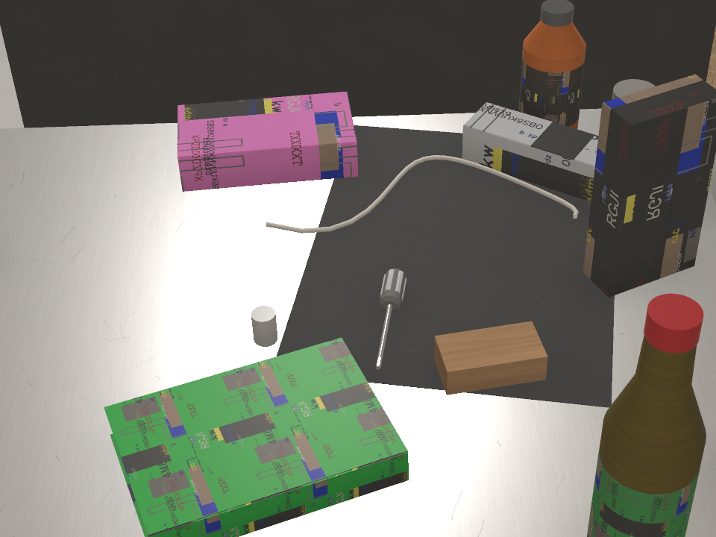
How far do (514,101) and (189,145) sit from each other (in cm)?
61.0

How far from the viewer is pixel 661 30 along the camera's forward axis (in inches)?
62.08

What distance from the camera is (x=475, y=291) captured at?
1.049m

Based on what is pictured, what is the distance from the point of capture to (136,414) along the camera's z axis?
90.8 cm

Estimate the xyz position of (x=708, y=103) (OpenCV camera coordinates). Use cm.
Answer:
(26.7, -12.6, 95.3)

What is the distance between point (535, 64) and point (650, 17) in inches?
18.11

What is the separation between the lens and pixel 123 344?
3.318ft

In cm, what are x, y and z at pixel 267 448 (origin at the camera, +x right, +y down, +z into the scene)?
(-6.4, 12.7, 87.9)

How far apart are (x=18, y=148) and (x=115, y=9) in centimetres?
36.9

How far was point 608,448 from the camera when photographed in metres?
0.733

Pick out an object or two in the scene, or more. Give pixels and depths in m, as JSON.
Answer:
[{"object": "book", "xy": [256, 445], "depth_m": 0.881}, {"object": "cap", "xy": [264, 326], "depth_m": 0.990}]

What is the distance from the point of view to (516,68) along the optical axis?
160.8 centimetres

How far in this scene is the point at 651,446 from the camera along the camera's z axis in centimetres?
71.2

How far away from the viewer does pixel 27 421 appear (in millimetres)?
947

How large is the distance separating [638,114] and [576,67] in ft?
0.789

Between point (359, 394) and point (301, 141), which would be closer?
point (359, 394)

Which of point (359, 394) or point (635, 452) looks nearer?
point (635, 452)

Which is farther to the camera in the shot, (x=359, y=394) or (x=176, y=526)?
(x=359, y=394)
